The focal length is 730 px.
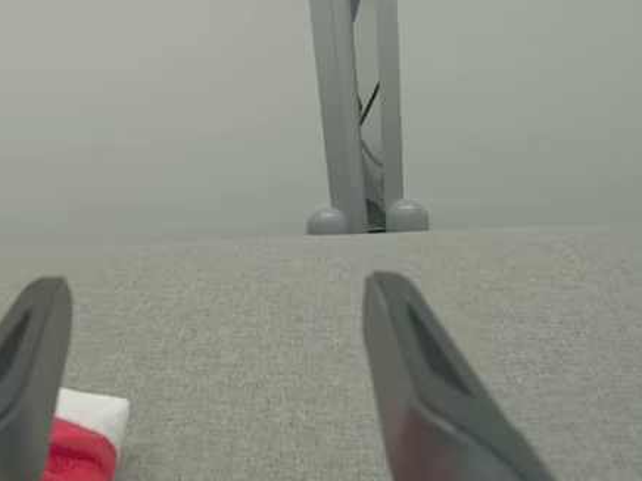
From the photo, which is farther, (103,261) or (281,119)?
(281,119)

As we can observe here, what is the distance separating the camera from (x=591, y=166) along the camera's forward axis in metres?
0.687

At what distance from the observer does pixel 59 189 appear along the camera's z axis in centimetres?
71.5

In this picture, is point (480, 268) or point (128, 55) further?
point (128, 55)

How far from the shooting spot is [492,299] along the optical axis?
1.135 ft

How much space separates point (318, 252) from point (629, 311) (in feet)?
0.511

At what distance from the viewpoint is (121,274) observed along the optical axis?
400 mm

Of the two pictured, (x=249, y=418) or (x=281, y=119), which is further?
(x=281, y=119)

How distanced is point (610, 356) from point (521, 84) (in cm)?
39.8

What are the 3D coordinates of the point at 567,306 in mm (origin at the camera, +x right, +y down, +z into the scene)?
(106, 29, 338)

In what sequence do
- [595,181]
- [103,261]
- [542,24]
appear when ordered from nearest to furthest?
[103,261] → [542,24] → [595,181]

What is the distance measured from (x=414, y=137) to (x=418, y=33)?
0.096 metres

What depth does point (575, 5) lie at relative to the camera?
615mm

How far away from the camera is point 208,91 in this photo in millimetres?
663

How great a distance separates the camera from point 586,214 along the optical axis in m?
0.710

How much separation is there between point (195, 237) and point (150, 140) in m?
0.112

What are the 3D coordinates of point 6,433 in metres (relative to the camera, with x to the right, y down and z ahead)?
(-0.034, 0.021, 0.076)

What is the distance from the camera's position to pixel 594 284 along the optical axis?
0.354 meters

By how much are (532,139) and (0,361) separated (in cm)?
64.3

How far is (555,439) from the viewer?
0.858 ft

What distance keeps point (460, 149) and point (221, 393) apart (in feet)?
1.481

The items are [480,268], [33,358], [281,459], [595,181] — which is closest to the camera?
[33,358]

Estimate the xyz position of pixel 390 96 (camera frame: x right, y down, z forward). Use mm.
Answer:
(60, -130, 668)
